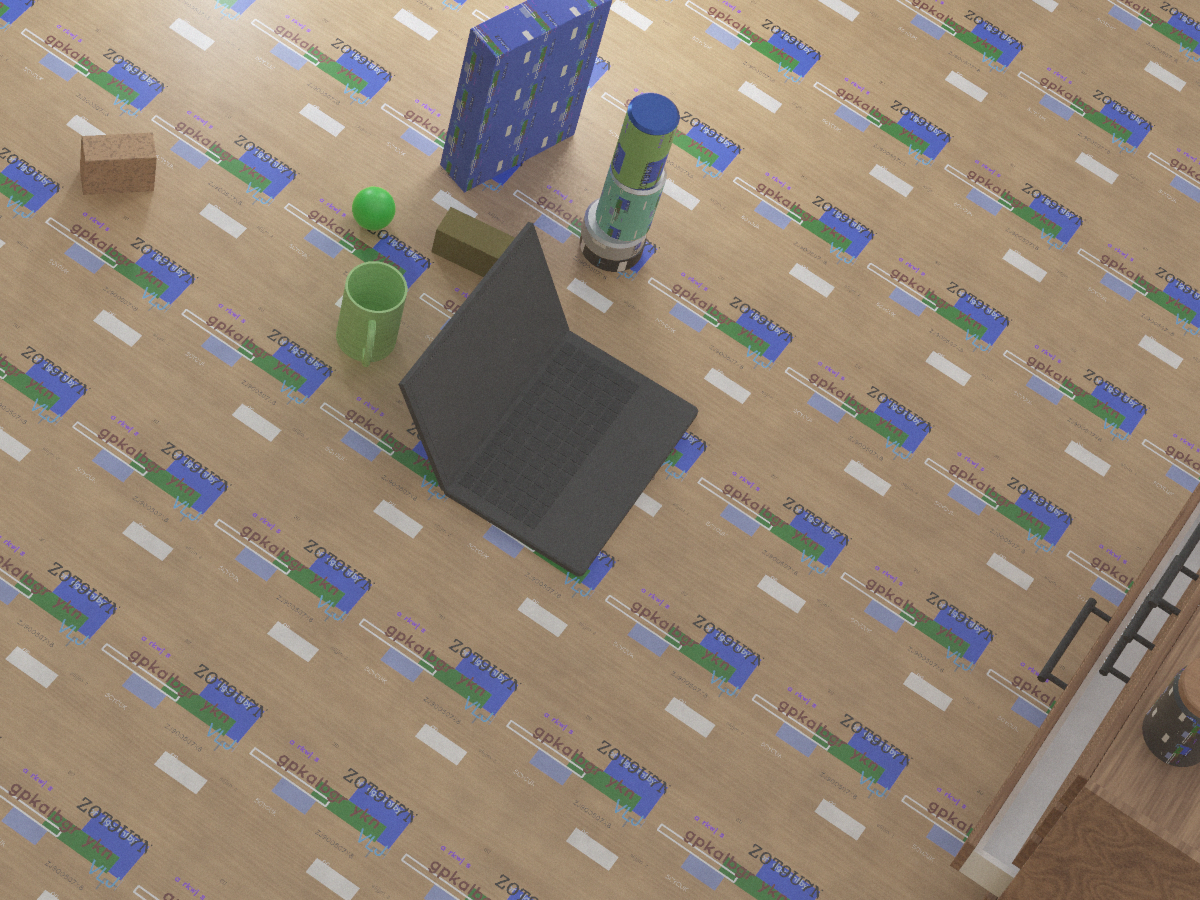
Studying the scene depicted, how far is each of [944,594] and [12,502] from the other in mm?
1159

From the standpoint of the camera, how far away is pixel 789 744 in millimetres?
3519

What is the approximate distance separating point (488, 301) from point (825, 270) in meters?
0.541

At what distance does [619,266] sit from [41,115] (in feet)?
2.559

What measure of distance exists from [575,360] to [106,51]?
762mm

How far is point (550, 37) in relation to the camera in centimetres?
367.1

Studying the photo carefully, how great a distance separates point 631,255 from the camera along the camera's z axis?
12.470ft

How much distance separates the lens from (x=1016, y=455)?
380.0cm

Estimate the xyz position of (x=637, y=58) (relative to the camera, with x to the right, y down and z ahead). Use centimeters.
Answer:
(5.2, -54.2, 403.2)

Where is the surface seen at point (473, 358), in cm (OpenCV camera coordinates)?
(-15.6, -11.3, 359.0)

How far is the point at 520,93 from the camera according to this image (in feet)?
12.265

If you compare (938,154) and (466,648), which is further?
(938,154)

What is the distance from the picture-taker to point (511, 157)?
3868 millimetres

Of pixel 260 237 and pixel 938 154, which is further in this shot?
pixel 938 154

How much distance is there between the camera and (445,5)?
4019mm

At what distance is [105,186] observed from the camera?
3.740 m

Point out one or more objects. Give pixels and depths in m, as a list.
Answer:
- block [469, 242]: 3.754 m

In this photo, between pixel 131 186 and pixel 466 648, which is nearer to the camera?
pixel 466 648
